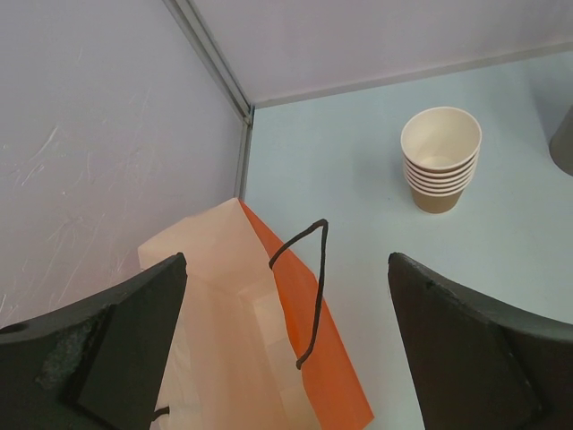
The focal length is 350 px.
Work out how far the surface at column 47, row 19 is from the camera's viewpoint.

Somewhere near 34.4 centimeters.

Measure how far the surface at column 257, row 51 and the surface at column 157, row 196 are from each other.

It's about 34.4 centimeters.

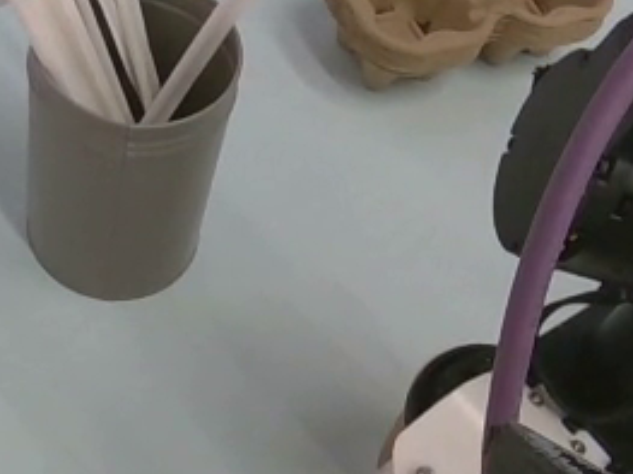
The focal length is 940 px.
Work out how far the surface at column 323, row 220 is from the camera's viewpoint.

Somewhere near 62.2 centimeters.

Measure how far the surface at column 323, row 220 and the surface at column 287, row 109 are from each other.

It's about 9.4 centimeters.

